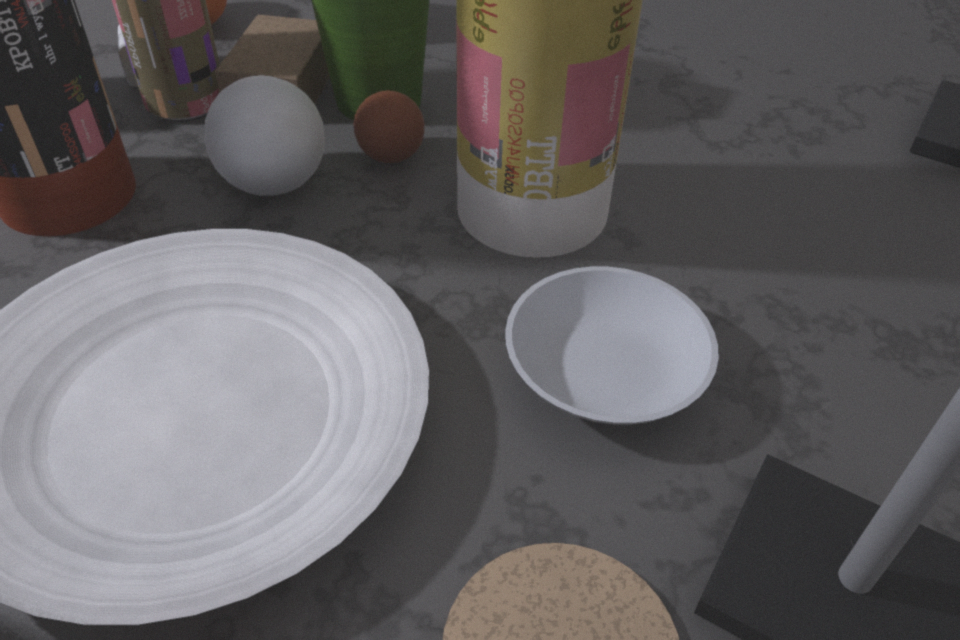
Prompt: Tell me: the plate at x=196, y=422 or the ball at x=389, y=127, which is nearer the camera?
Response: The plate.

Prompt: What's the straight distance from the ball at x=389, y=127 over to the bowl at x=611, y=345? Use meters.
Response: About 0.187 m.

Prompt: Could you check which is nearer to the camera, the surface at x=177, y=529 or the bowl at x=611, y=345?
Response: The surface at x=177, y=529.

Prompt: Need depth of the surface at x=2, y=233 from the camera. Use meters.
Response: About 0.471 m.

Prompt: what is distance of the surface at x=365, y=374 to the camera
Use meters.
Response: About 0.390 m.

Prompt: Along the viewing direction, how far away is the surface at x=178, y=169? Use meters.
Response: About 0.515 m.

